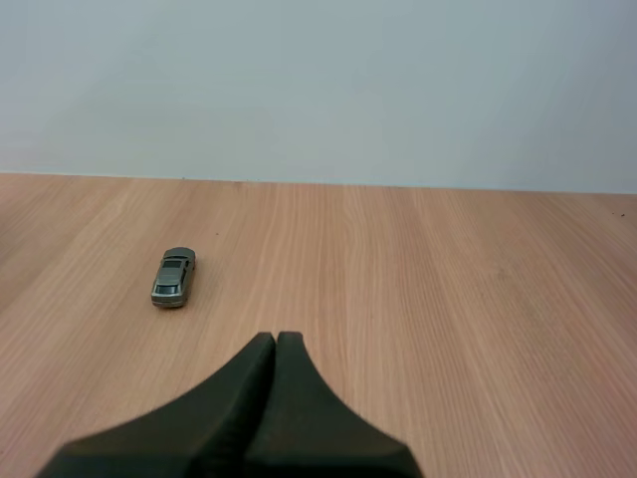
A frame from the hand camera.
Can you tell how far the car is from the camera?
29.7 cm.
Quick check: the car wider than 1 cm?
Yep.
